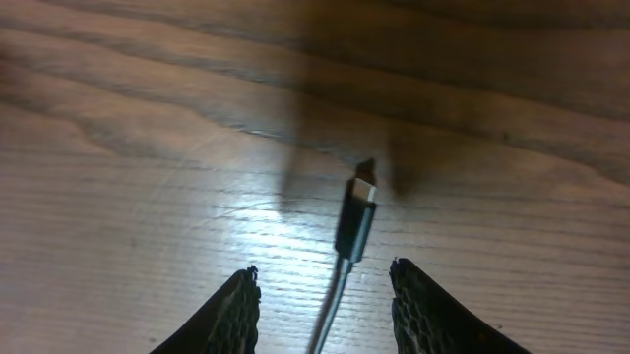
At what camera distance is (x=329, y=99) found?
0.344ft

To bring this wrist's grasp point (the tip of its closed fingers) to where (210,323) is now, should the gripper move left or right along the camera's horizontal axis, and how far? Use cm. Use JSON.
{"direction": "left", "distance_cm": 2.1}

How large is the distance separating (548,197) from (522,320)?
2.11 inches

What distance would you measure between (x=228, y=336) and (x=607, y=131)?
130 mm

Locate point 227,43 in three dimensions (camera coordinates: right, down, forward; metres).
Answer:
(-0.027, -0.042, 0.101)

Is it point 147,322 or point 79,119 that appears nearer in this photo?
point 79,119

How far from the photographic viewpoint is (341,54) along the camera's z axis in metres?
0.100

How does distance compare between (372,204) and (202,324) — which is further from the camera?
(372,204)

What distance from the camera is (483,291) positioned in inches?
4.90

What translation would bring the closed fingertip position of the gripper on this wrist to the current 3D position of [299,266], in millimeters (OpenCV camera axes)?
(-5, 1, 32)

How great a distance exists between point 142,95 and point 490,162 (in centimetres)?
12.1

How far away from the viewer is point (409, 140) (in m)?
0.107

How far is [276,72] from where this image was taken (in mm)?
103

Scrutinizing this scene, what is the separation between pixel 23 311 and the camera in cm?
14.5

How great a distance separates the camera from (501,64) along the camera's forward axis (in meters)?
0.098

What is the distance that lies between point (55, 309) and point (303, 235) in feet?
0.397

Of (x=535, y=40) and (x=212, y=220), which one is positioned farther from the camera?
(x=212, y=220)

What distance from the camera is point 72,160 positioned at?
118 millimetres

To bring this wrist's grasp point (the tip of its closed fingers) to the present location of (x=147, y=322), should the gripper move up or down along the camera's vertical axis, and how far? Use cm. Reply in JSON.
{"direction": "down", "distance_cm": 3.1}

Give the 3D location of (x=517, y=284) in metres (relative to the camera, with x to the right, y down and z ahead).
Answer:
(0.079, 0.042, 0.122)

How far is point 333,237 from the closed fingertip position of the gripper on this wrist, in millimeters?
30

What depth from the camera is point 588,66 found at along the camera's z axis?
96 mm

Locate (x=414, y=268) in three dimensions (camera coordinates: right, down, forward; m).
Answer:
(0.027, 0.025, 0.085)

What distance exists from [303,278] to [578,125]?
109 mm

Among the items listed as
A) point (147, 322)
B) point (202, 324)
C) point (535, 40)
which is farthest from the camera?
point (147, 322)

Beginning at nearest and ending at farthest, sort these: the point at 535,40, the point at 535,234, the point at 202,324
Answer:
1. the point at 202,324
2. the point at 535,40
3. the point at 535,234

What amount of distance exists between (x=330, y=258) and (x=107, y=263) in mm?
93
